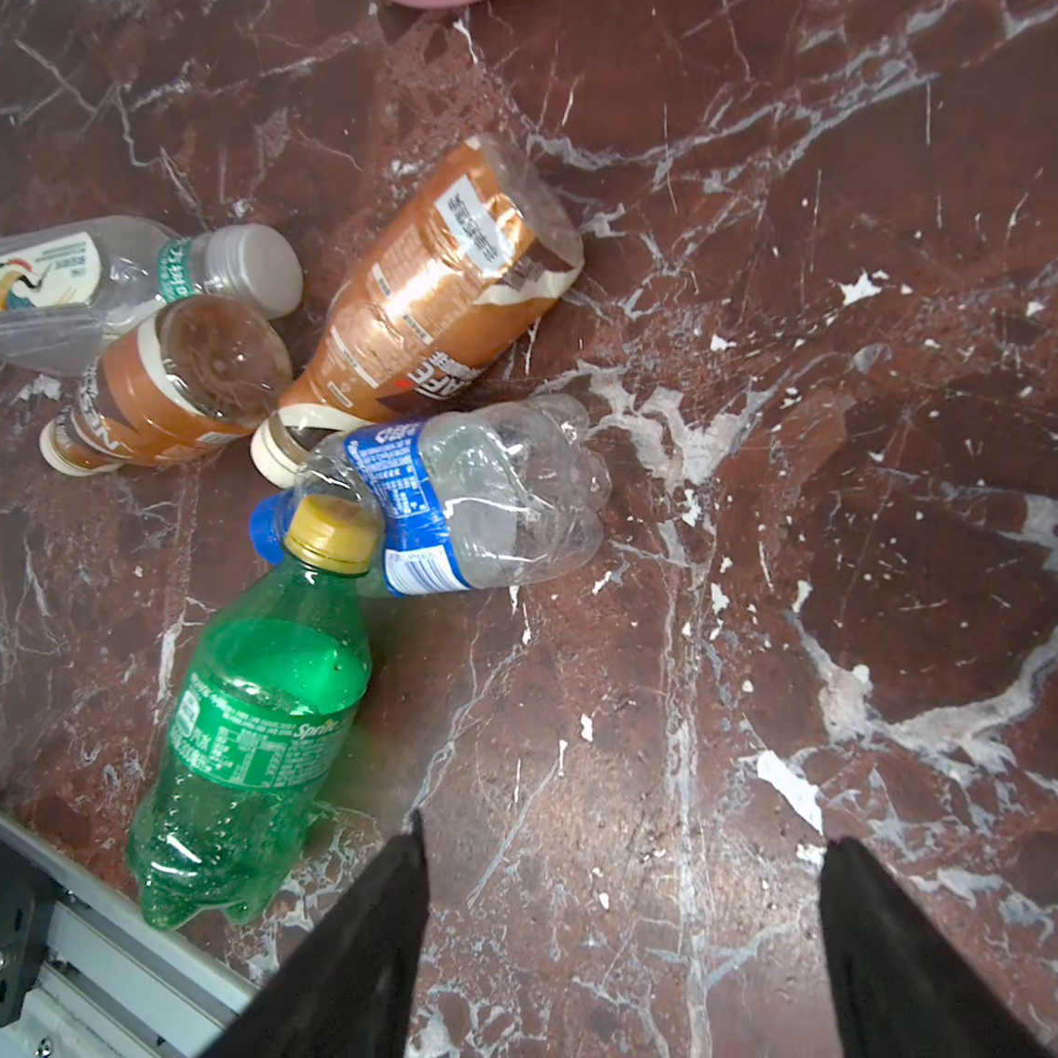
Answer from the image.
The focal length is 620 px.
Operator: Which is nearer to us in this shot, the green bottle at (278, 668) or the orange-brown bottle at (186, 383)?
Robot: The green bottle
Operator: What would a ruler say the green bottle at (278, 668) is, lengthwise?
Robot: About 15.5 centimeters
